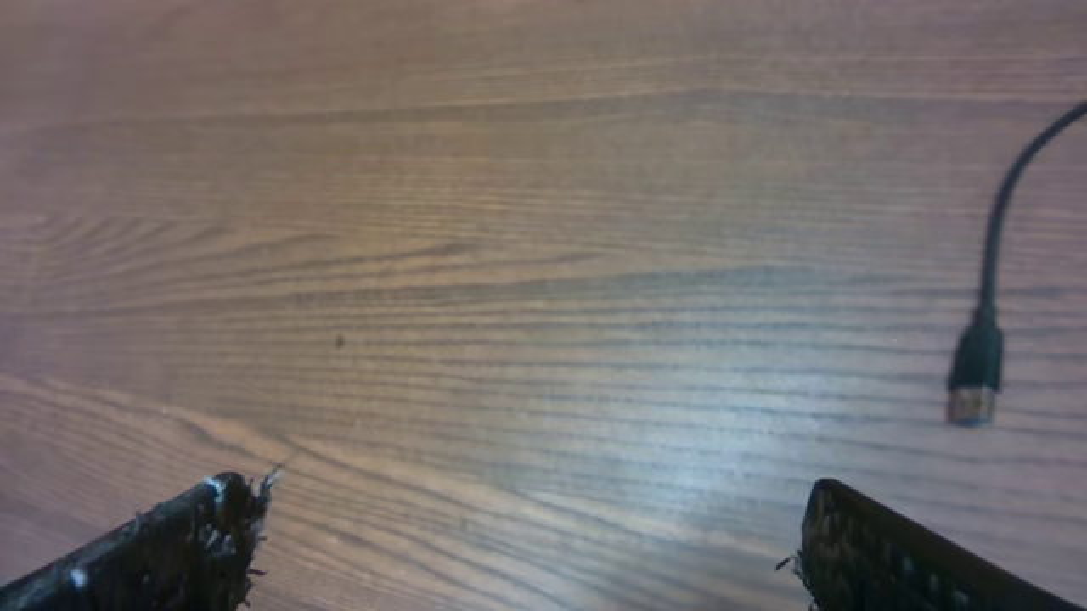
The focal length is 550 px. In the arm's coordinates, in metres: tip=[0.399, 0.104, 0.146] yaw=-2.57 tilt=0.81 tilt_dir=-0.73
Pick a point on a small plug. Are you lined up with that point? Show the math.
Small plug: pixel (979, 355)
Where the gripper would land, going straight down: (635, 505)
Gap right in the picture ≈ 0.137 m
Gap up in the picture ≈ 0.057 m
Picture right, in the arm's axes = (cos(yaw), sin(yaw)) = (cos(-2.57), sin(-2.57)) = (-0.841, -0.541)
Picture up, in the arm's axes = (-sin(yaw), cos(yaw)) = (0.541, -0.841)
Move = gap right × picture right + gap up × picture up = 0.137 × (-0.841, -0.541) + 0.057 × (0.541, -0.841) = (-0.084, -0.122) m
New position = tip + move = (0.399, 0.104) + (-0.084, -0.122) = (0.315, -0.018) m
Distance to move = √((-0.084)² + (-0.122)²) = 0.148 m
Lined up (within 0.02 m)? 0.148 ≥ 0.02, so no
